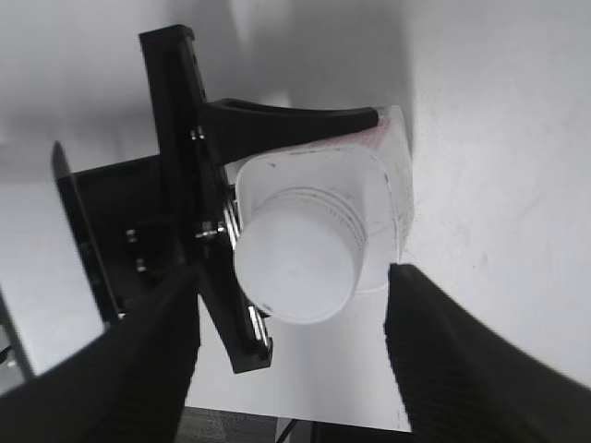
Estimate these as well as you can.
- Gripper-to-bottle at column 373, row 189 alignment offset, please. (Unit: mm) Return JSON. Count right and down as positive.
- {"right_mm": 29, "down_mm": -12}
- the cap at column 294, row 262 less than 10 millimetres from the end effector fingertips
Return JSON.
- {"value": false}
- Along the approach direction, how far must the gripper still advance to reach the bottle at column 373, row 189? (Unit: mm) Return JSON.
- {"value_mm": 48}
